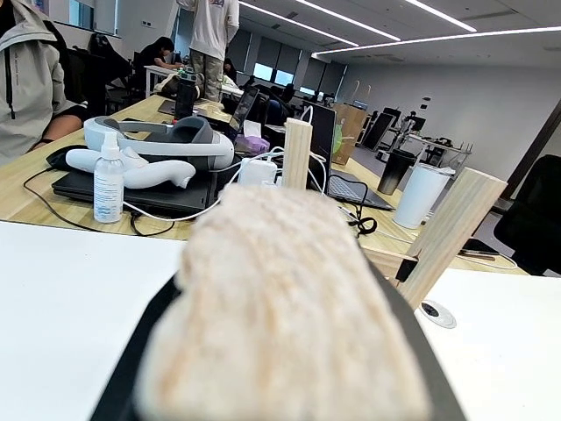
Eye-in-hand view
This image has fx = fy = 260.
**For this image, determine the depth of the spray bottle located at column 108, row 184. Use cm.**
Looks like 38.2 centimetres.

**How long is the spray bottle located at column 108, row 184? Use cm.**
Around 13.2 centimetres, longest side.

